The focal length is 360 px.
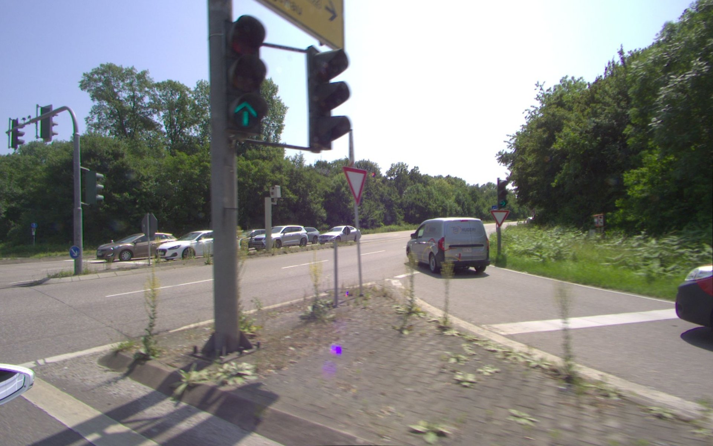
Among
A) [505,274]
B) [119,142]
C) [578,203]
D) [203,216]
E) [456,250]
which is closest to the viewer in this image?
[456,250]

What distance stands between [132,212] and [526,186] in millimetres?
38751

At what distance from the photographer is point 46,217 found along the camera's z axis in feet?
119

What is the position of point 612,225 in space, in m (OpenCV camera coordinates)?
(13.31, -0.24, 18.96)

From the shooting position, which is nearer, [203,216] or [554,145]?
[554,145]

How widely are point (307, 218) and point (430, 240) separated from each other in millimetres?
38104

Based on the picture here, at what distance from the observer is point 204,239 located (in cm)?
1755

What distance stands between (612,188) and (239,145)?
2279cm

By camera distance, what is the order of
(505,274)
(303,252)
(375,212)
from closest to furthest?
(505,274) → (303,252) → (375,212)

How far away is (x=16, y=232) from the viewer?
35.7m

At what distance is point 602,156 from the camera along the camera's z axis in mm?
21077

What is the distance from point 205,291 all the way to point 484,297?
6.54 metres

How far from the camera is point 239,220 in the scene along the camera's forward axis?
163 inches

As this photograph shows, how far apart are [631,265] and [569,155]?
1696 cm

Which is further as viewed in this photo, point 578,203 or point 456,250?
point 578,203

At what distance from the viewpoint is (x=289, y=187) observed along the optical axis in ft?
156

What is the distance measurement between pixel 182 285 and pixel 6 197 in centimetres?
4259

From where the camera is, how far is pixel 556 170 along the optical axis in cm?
2627

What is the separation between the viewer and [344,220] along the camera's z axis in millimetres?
64176

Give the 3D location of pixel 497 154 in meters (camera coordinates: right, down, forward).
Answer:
(16.29, -8.36, 42.13)

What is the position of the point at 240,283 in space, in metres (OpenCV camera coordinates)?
(-1.35, 0.59, 4.21)

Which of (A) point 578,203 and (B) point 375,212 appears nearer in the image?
(A) point 578,203

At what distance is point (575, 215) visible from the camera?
74.4 feet
